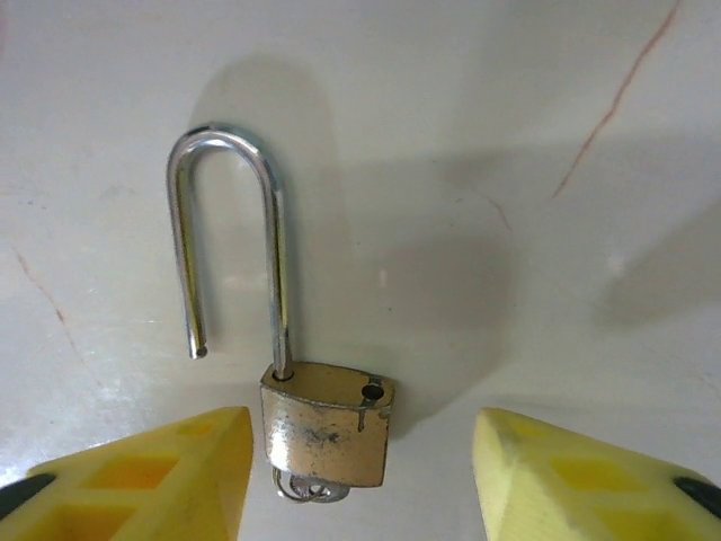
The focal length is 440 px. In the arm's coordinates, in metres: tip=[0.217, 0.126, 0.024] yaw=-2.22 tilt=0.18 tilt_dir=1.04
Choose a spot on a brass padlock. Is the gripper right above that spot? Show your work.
Brass padlock: pixel (327, 411)
Going straight down, the gripper lands at: (365, 424)
Gap right in the image ≈ -0.008 m
Gap up in the image ≈ 0.003 m
Image right, in the arm's axes = (cos(yaw), sin(yaw)) = (cos(-2.22), sin(-2.22)) = (-0.605, -0.797)
Image up, in the arm's axes = (-sin(yaw), cos(yaw)) = (0.797, -0.605)
Move = gap right × image right + gap up × image up = -0.008 × (-0.605, -0.797) + 0.003 × (0.797, -0.605) = (0.007, 0.005) m
New position = tip + move = (0.217, 0.126) + (0.007, 0.005) = (0.224, 0.131) m
Distance to move = √(0.007² + 0.005²) = 0.009 m
Lined up (within 0.02 m)? 0.009 < 0.02, so yes
